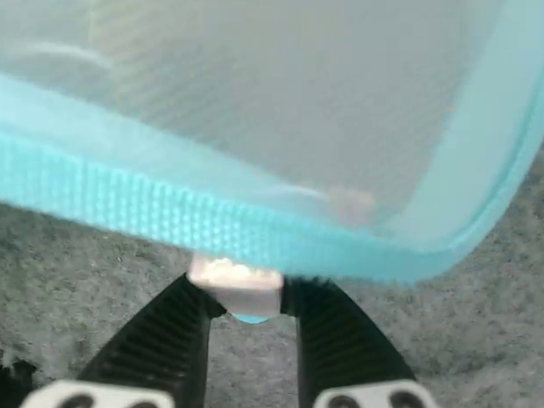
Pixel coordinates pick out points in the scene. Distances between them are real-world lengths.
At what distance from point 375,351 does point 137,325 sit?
0.182 feet

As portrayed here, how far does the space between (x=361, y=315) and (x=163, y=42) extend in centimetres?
11.2

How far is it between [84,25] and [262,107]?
6.6 cm

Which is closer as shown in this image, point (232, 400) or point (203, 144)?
point (203, 144)

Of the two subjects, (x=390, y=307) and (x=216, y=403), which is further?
(x=216, y=403)

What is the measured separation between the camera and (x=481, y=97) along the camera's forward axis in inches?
5.80

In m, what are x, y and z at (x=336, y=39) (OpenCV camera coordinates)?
(0.023, -0.058, 0.141)

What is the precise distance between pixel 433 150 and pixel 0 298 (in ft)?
0.774

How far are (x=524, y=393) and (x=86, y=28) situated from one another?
0.296 meters

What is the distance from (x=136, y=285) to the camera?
0.689 ft

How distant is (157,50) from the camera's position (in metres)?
0.140

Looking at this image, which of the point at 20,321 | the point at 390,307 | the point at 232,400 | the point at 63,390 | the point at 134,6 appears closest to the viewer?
the point at 63,390

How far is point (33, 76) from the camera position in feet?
0.471

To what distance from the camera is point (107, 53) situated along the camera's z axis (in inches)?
5.49

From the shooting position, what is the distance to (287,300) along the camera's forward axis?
0.393 feet

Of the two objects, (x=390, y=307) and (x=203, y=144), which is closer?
(x=203, y=144)

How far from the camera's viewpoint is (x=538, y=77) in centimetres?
14.1

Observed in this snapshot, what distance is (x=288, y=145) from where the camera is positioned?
0.159 meters

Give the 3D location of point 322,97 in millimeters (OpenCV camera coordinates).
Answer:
(19, -41, 151)

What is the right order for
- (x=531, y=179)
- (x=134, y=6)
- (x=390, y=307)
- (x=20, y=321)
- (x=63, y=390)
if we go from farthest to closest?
(x=20, y=321)
(x=390, y=307)
(x=531, y=179)
(x=134, y=6)
(x=63, y=390)

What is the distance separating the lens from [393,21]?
137mm

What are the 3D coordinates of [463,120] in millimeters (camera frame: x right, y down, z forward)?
(74, -32, 152)
